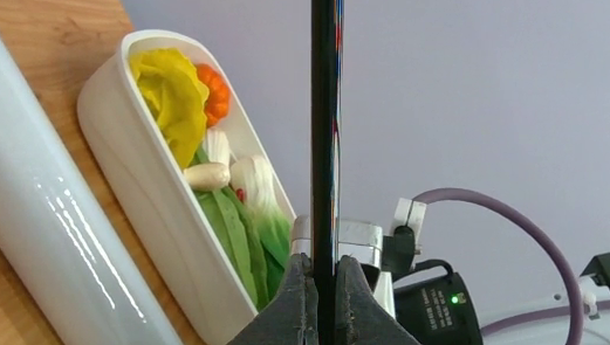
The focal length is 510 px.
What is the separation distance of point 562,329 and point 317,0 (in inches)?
14.87

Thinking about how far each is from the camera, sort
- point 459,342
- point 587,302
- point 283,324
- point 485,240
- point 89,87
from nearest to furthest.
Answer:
point 283,324 → point 459,342 → point 587,302 → point 89,87 → point 485,240

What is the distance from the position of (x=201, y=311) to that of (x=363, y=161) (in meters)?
0.363

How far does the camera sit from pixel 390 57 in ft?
2.365

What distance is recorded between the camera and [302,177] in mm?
778

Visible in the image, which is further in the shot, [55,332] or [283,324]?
[55,332]

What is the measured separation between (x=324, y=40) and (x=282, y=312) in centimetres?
5.4

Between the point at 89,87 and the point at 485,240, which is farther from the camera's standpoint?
the point at 485,240

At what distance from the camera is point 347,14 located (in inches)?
28.14

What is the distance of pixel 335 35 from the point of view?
100mm

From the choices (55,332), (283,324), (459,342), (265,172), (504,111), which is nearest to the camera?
(283,324)

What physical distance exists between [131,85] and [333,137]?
37.3cm

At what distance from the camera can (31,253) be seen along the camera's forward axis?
329 mm

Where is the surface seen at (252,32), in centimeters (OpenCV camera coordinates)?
(-7.4, -19.8, 73.7)

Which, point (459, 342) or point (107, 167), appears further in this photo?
point (107, 167)

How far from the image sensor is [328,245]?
4.60 inches

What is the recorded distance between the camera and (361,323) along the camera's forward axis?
92 millimetres

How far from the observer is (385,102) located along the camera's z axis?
2.415 feet

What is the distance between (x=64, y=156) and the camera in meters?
0.345

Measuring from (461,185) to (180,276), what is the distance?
1.479 ft

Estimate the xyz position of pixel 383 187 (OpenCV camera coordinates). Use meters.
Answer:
(0.120, 0.024, 0.765)

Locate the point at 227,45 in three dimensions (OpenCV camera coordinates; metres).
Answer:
(-0.110, -0.182, 0.746)

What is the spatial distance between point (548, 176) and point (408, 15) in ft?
1.022
